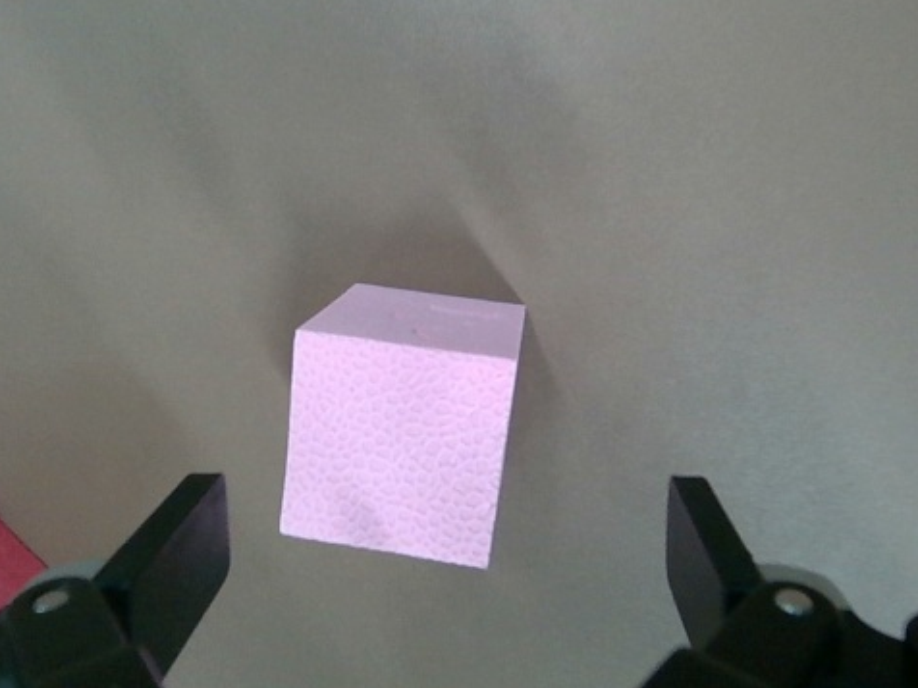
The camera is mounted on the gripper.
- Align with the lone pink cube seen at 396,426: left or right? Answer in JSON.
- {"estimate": "left"}
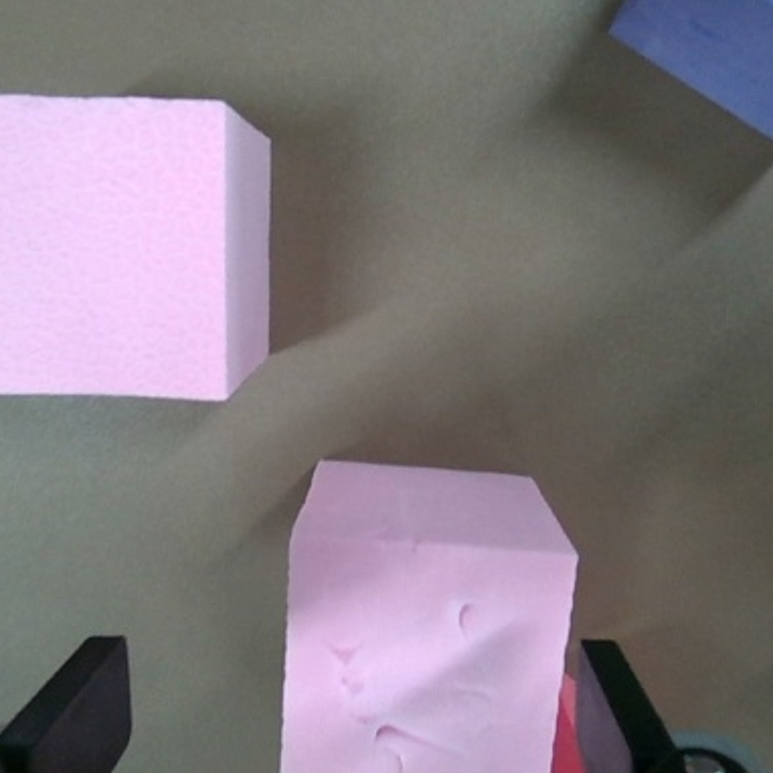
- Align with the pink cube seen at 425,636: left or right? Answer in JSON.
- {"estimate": "right"}
